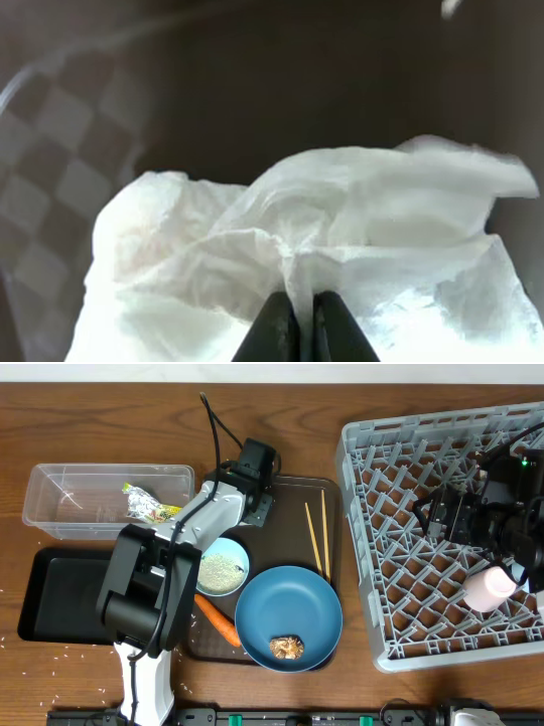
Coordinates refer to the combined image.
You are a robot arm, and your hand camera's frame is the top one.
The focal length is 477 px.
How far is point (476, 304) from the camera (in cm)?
9.7
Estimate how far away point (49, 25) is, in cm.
11.1
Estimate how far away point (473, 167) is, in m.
0.097
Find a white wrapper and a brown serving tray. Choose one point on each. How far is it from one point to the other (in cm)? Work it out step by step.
White wrapper: pixel (316, 228), depth: about 9.9 cm
Brown serving tray: pixel (53, 117), depth: about 11.3 cm
Offset in the image plane: about 6.7 cm
Depth offset = 11.3 - 9.9 = 1.4 cm
Total distance = sqrt(offset in the image plane^2 + depth offset^2) = sqrt(6.7^2 + 1.4^2) = 6.8 cm
